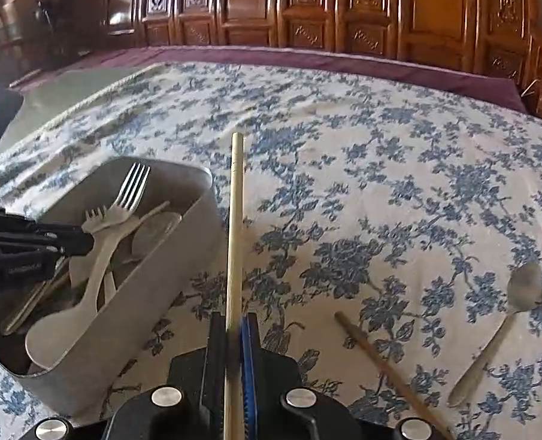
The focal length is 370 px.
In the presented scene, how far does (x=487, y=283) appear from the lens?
9.98 inches

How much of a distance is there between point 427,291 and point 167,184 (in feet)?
0.769

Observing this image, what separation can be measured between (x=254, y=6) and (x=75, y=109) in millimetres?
953

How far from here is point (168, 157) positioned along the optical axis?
0.417 meters

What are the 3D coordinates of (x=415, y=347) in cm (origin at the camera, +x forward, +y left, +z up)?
(21.8, -9.6, -8.1)

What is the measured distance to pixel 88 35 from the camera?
1657 mm

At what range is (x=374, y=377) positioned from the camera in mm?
204

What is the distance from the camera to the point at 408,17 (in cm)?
103.7

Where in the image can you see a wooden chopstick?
(233, 237)

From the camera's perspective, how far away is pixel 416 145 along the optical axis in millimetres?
420

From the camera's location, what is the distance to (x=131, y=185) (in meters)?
0.307

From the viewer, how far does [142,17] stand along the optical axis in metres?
1.475

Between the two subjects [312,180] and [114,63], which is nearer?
[312,180]

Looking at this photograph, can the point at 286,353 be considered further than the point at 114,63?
No

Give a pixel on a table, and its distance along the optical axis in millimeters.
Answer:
(445,165), 384 millimeters

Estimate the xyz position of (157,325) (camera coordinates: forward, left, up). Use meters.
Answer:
(0.239, 0.078, -0.073)

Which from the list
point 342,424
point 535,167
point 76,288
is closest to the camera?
point 342,424

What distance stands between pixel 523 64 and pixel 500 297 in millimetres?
1094

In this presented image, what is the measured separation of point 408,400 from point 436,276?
106mm
